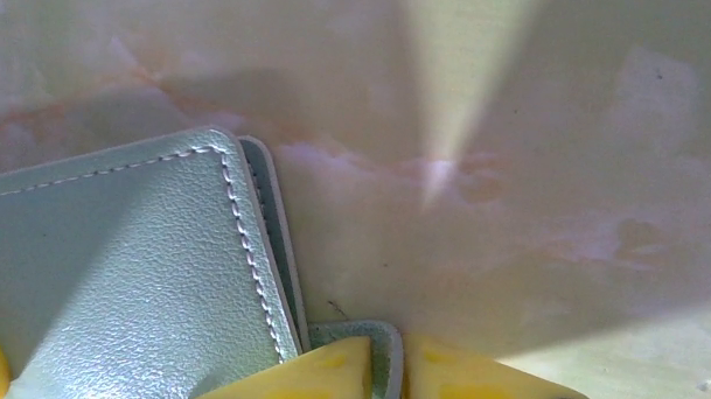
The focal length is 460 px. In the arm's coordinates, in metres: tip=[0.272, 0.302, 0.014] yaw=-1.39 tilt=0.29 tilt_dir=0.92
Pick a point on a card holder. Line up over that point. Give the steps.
Card holder: pixel (129, 284)
Where the gripper would land: (384, 355)
Error right in the image ≈ -0.052 m
Error up in the image ≈ 0.015 m
Image right, in the arm's axes = (cos(yaw), sin(yaw)) = (cos(-1.39), sin(-1.39)) = (0.180, -0.984)
Image up, in the arm's axes = (-sin(yaw), cos(yaw)) = (0.984, 0.180)
Move = error right × image right + error up × image up = -0.052 × (0.180, -0.984) + 0.015 × (0.984, 0.180) = (0.005, 0.054) m
Goal = tip + move = (0.272, 0.302) + (0.005, 0.054) = (0.277, 0.356) m
Distance to move = √(0.005² + 0.054²) = 0.054 m
Lined up to begin with (within 0.02 m)? 0.054 ≥ 0.02, so no
